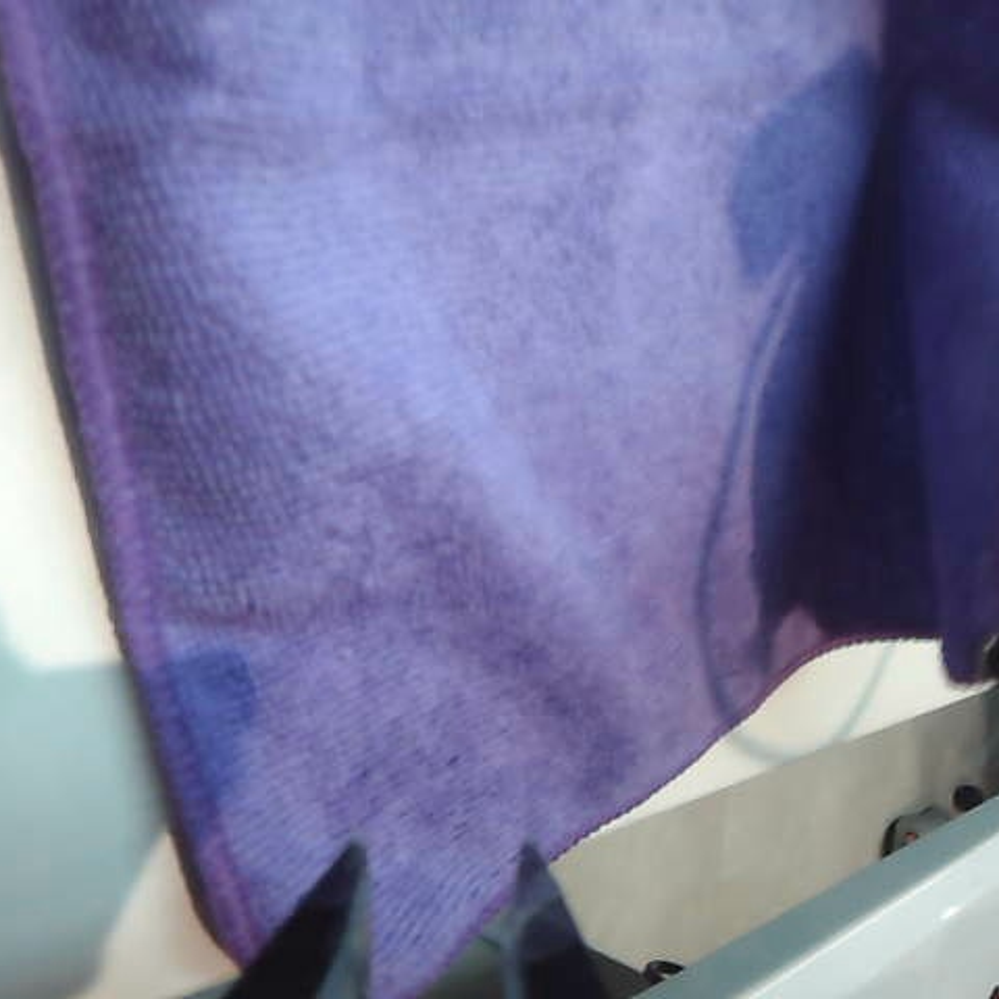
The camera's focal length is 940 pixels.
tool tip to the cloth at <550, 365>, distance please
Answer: 0.109m
